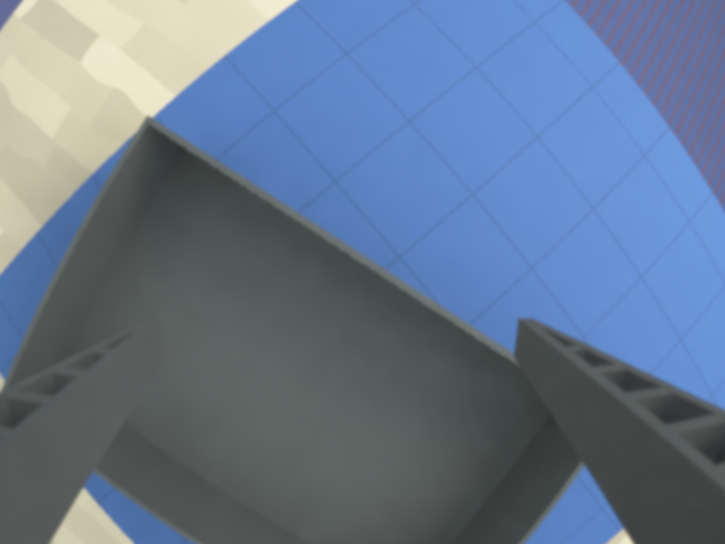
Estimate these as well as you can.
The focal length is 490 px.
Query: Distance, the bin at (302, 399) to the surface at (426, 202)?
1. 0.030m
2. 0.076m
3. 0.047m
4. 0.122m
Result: 4
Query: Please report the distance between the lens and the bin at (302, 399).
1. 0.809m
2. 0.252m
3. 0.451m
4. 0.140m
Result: 2
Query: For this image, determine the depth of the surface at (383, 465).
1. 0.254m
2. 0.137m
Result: 1
